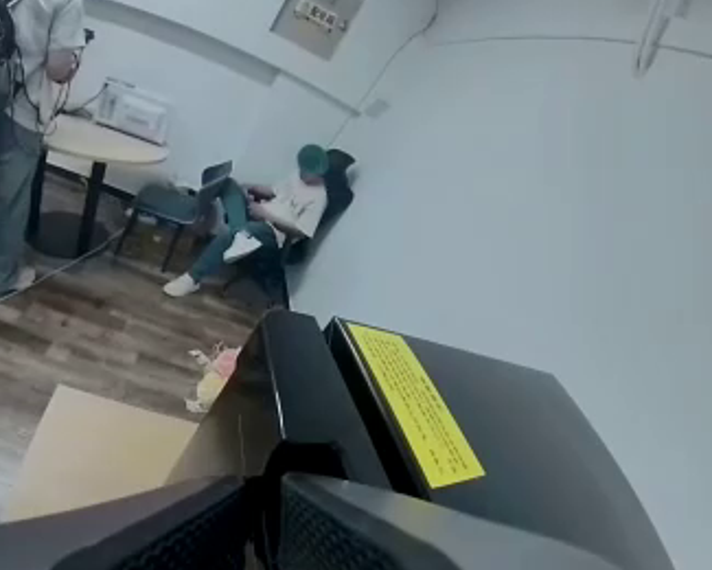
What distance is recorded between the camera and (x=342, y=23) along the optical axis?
202.9 centimetres

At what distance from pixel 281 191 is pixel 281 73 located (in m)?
0.85

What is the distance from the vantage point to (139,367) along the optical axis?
1308 millimetres

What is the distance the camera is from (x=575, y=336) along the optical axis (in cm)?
79.7

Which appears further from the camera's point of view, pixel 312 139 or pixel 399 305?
pixel 312 139

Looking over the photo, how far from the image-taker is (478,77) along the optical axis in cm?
150.2

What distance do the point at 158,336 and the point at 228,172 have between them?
1045 mm

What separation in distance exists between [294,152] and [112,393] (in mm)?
2077

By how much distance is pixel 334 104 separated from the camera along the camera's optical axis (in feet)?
7.65

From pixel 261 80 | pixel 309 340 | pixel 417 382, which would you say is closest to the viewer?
pixel 309 340

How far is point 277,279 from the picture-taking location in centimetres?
261.8

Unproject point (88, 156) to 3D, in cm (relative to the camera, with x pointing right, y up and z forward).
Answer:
(-115.6, 61.9, 113.7)

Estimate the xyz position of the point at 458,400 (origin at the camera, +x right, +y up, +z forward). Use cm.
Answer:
(5.6, -5.9, 17.2)

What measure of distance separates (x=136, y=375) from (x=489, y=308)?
1.47 m

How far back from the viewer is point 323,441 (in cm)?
10.1

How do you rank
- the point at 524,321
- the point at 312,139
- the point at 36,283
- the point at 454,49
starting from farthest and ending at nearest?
the point at 312,139 → the point at 454,49 → the point at 36,283 → the point at 524,321

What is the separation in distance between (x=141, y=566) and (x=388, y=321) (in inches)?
57.02

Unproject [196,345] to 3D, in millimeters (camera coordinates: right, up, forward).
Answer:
(-870, -330, 1655)

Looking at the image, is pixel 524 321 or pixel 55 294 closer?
pixel 524 321

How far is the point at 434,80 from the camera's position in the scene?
71.23 inches

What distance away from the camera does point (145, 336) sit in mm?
1468

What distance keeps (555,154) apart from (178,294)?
200.0 cm

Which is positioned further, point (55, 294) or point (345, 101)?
point (345, 101)
